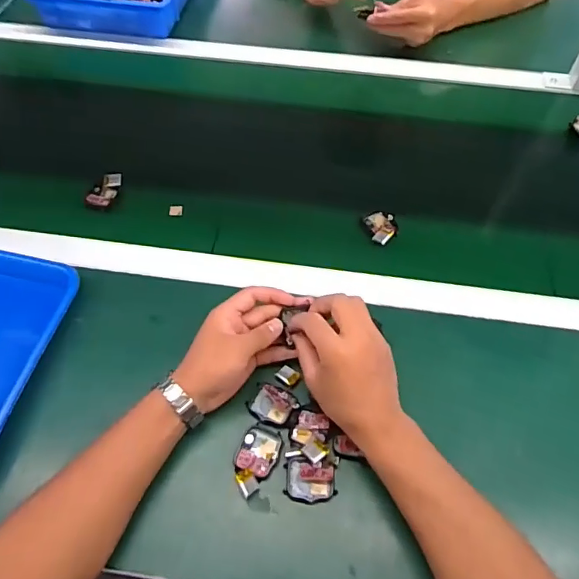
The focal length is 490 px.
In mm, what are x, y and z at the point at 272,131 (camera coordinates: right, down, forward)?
(-29, -267, 831)

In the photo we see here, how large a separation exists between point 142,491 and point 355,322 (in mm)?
238

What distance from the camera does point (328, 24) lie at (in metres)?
0.94

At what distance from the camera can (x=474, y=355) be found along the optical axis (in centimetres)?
53.0

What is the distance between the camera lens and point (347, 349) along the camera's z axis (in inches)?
16.45

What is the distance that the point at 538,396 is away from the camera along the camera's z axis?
1.684ft

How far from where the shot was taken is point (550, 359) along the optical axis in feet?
1.71

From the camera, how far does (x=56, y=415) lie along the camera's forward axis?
0.51 m

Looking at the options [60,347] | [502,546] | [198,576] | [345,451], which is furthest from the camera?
[60,347]

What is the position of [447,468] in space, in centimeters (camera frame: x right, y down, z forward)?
(13.0, 14.7, 40.5)

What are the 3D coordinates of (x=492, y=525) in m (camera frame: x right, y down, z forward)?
(0.156, 0.181, 0.377)

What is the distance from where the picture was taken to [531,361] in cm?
52.3

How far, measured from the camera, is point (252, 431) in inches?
18.62

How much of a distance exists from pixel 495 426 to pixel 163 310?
1.248 feet

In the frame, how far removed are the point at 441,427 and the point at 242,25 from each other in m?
0.86

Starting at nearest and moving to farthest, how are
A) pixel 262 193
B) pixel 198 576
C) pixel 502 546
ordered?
1. pixel 502 546
2. pixel 198 576
3. pixel 262 193

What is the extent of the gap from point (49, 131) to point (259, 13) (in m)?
0.54

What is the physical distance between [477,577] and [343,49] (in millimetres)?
899

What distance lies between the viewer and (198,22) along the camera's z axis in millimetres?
936

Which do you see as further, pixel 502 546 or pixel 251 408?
pixel 251 408

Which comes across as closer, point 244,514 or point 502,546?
point 502,546

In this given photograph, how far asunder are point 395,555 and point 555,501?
17.5 centimetres

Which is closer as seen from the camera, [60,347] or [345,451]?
[345,451]
